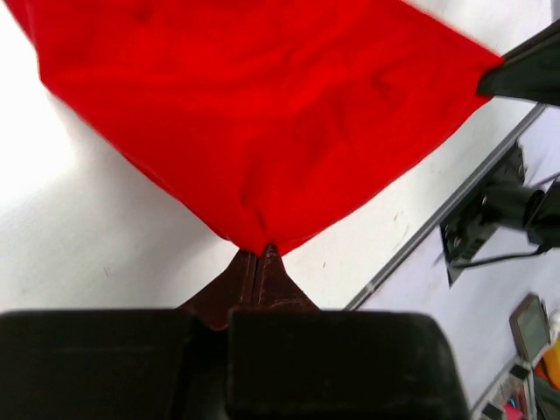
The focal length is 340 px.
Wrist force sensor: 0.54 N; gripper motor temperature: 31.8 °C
Which of the spot at pixel (459, 194) and the cloth near (263, 105) is the camera farther from?
It would be the spot at pixel (459, 194).
Need depth of the spot at pixel (512, 87) from the camera. A rough figure will do.
About 9 inches from the camera.
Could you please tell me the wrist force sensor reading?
The wrist force sensor reads 0.54 N.
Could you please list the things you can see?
I can see a red cloth on a white surface, dark gripper parts, another dark tool tip at the right, and some black equipment with a cable.
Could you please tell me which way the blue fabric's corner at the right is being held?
The fabric is red, not blue.
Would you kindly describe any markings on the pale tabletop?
The tabletop is mostly plain, with a few small dark specks and faint scuffs.
